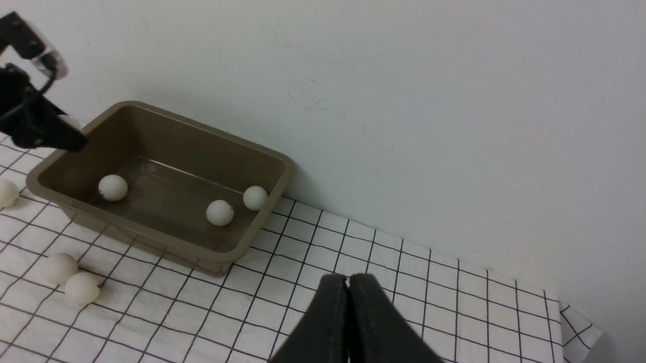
### how wide would u say the plain ball at (220, 209) is
0.040 metres

